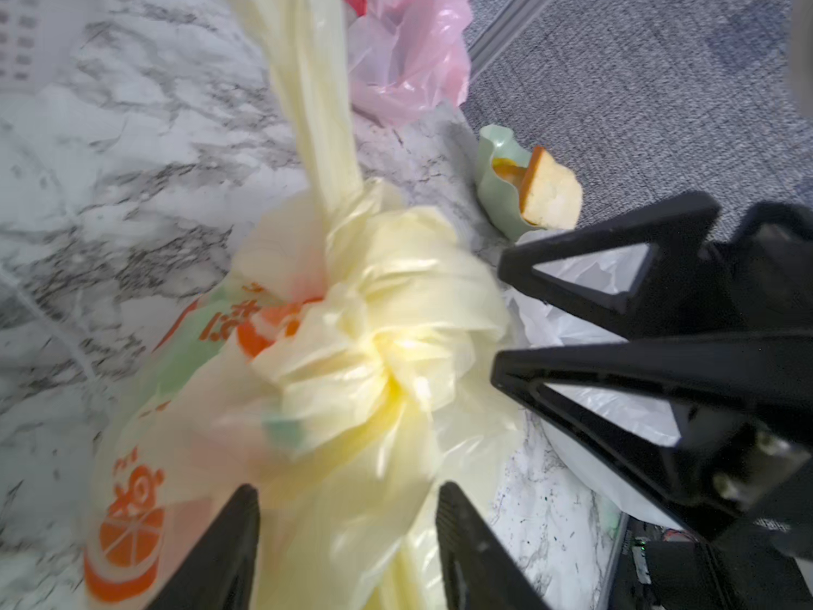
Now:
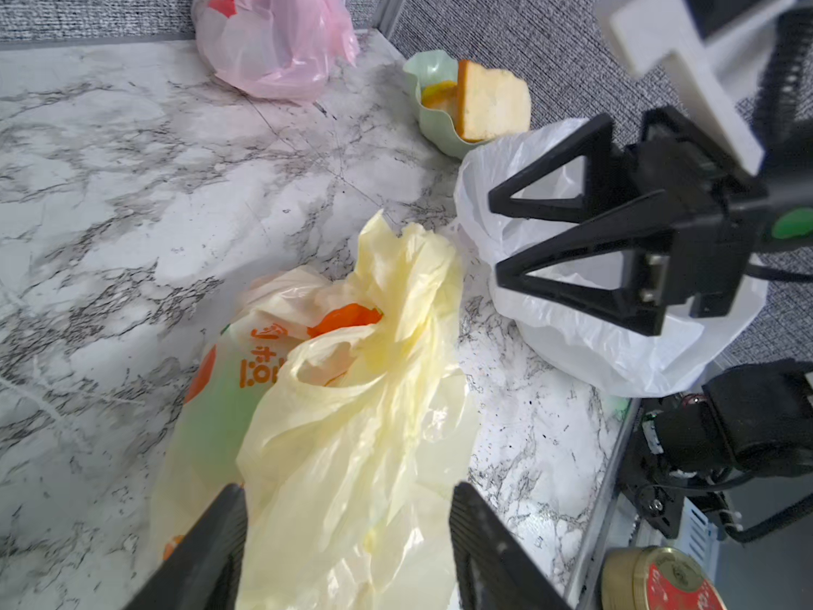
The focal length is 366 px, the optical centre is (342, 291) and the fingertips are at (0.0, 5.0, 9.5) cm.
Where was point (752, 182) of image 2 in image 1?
out of view
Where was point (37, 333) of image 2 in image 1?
[88, 262]
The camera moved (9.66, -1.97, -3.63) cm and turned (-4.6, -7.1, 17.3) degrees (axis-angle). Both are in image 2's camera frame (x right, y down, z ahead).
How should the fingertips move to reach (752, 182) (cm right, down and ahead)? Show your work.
Same point in image 1: out of view, so can't triangulate
Depth by eye: about 14.9 cm
Right of the camera: about 16.8 cm
Down from the camera: about -4.2 cm
From the fingertips = (right, down, depth) - fingertips = (16.8, -4.2, 14.9) - (0.0, 5.0, 9.5) = (16.8, -9.2, 5.4) cm
If I closed now, would that point be between the fingertips? no
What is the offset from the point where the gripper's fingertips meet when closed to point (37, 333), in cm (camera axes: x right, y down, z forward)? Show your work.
Same point in image 1: (88, 262)
Lens distortion: small
With the camera's turn undone = (88, 262) rotated by (4.6, 7.1, -17.3) degrees = (148, 301)
Shift in x = 148 - 37 = 111 px
Pixels from centre = 148 - 342 = -194 px
Depth = (focal length * move right - pixels from centre * move ahead) / shift = (366 * 9.66 - (-194) * (-3.63)) / 111 = (3535.56 - 704.22) / 111 = 2831.34 / 111 = 25.5 cm
Right of the camera: about -21.3 cm
Down from the camera: about 2.7 cm
From the fingertips = (right, down, depth) - fingertips = (-21.3, 2.7, 25.5) - (0.0, 5.0, 9.5) = (-21.3, -2.3, 16.0) cm
If I closed now, would that point be between the fingertips? no
